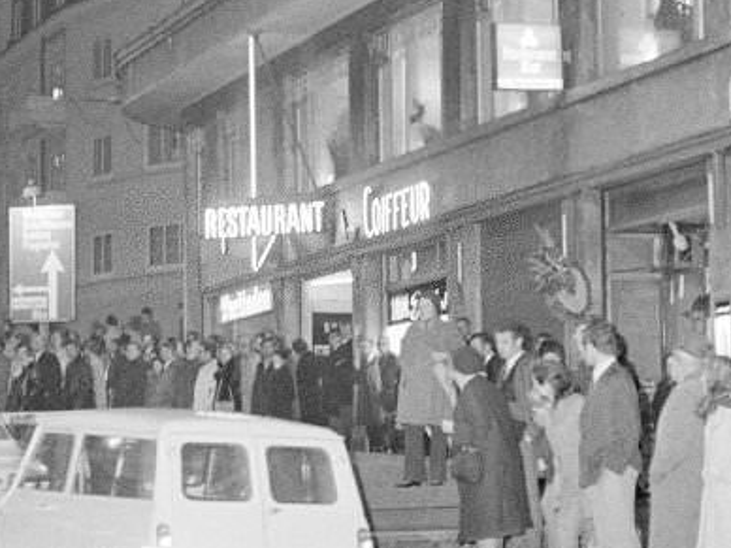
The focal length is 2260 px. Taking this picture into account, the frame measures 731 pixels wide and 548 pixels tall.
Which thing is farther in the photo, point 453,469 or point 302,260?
point 302,260

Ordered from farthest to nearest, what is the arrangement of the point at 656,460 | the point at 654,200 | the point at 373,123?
the point at 373,123, the point at 654,200, the point at 656,460

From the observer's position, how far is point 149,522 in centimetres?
1374

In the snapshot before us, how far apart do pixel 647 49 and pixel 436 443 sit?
620 centimetres

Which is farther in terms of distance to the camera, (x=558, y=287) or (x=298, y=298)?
(x=298, y=298)

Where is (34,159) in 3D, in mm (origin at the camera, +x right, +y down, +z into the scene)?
(-9921, -3448, 67655)

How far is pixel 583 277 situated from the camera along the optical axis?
93.0 ft

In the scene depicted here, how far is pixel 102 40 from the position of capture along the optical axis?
63533mm

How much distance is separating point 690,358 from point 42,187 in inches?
2128

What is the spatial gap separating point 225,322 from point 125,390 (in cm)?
1643

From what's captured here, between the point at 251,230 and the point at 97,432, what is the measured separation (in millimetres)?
24028

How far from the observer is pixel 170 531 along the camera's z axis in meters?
13.7

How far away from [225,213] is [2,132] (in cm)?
3386

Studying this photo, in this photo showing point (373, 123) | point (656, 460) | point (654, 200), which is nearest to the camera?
point (656, 460)

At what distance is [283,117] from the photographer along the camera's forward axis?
39913 mm

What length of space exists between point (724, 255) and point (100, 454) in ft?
40.6

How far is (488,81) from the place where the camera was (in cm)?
3232

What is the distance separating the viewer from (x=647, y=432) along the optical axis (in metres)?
23.6

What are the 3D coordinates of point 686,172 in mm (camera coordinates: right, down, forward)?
(3737, -1185, 26391)

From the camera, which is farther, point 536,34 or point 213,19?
point 213,19

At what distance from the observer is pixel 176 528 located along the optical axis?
1369 centimetres

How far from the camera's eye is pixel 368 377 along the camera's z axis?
31.4 metres

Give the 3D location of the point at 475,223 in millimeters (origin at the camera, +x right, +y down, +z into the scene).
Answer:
(1549, -717, 31857)
